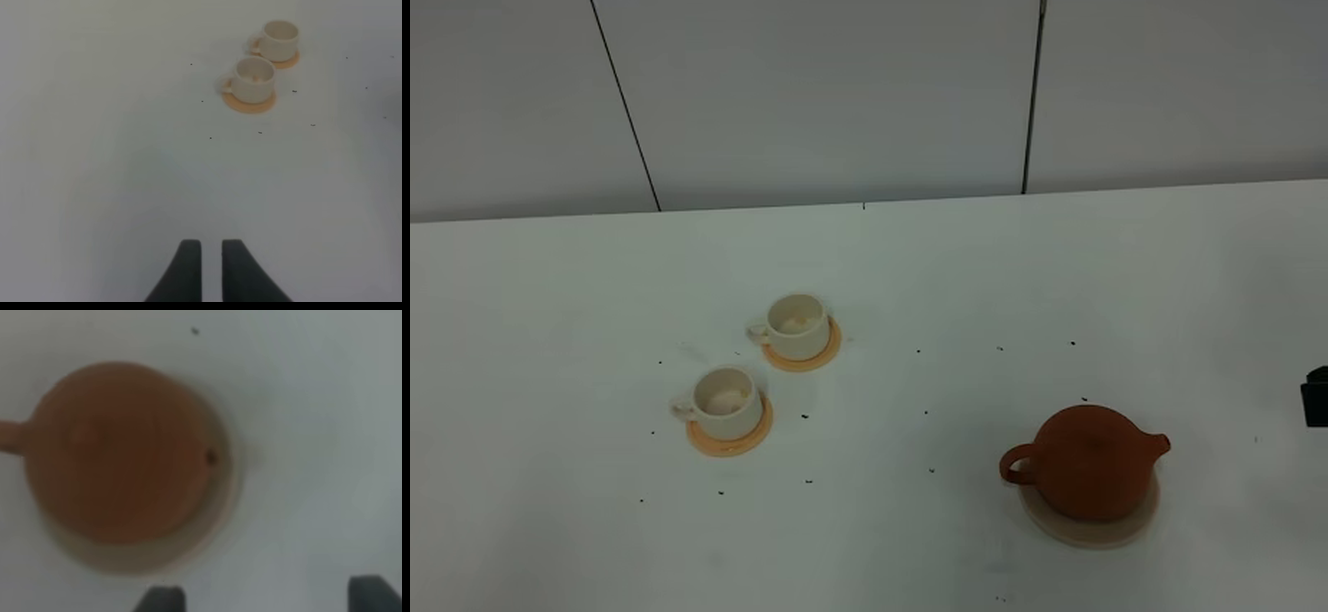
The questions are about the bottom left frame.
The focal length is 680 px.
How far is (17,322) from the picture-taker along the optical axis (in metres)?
0.409

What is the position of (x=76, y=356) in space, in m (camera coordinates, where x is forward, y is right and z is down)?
(0.395, -0.071, -0.060)

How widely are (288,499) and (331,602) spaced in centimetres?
5.5

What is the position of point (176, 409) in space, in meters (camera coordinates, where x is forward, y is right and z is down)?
(0.326, -0.012, -0.025)

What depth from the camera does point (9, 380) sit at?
399 millimetres

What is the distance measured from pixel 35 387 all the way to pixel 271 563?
16.8cm

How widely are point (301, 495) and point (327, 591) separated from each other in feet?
0.163

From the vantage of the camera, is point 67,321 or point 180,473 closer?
point 180,473

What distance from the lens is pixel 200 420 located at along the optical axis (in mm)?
369

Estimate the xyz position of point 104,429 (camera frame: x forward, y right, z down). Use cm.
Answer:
(30.7, -4.3, -1.4)

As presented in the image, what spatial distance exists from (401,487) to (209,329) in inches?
5.42

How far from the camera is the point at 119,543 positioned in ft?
1.052

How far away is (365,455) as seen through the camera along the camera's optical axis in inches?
13.69

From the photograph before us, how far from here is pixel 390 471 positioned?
0.343 meters

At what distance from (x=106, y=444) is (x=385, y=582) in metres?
0.149

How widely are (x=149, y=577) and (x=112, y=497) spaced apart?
0.221ft

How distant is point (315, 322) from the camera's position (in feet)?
1.222

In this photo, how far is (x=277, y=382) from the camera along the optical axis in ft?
1.206

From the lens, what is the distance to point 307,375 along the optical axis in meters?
0.365
